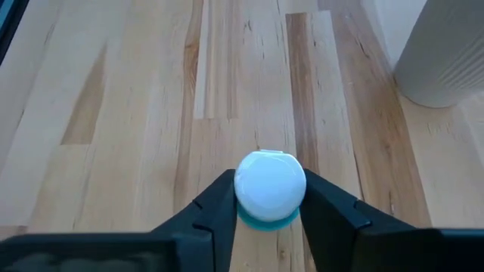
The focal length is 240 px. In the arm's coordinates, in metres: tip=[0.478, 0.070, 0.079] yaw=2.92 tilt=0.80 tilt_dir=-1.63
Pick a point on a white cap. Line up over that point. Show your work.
White cap: at (269, 180)
Spot straight below the gripper: (270, 177)
Error right in the picture: about 0.002 m
Error up in the picture: about -0.007 m
Picture right, in the arm's axes = (cos(yaw), sin(yaw)) = (cos(2.92), sin(2.92)) = (-0.976, 0.220)
Picture up, in the arm's axes = (-sin(yaw), cos(yaw)) = (-0.220, -0.976)
Move = error right * picture right + error up * picture up = 0.002 * (-0.976, 0.220) + (-0.007) * (-0.220, -0.976) = (0.000, 0.007) m
Goal = tip + move = (0.478, 0.070) + (0.000, 0.007) = (0.478, 0.077) m
Length of the move = sqrt(0.000^2 + 0.007^2) = 0.007 m
Already lined up (within 0.02 m)? 0.007 < 0.02, so yes
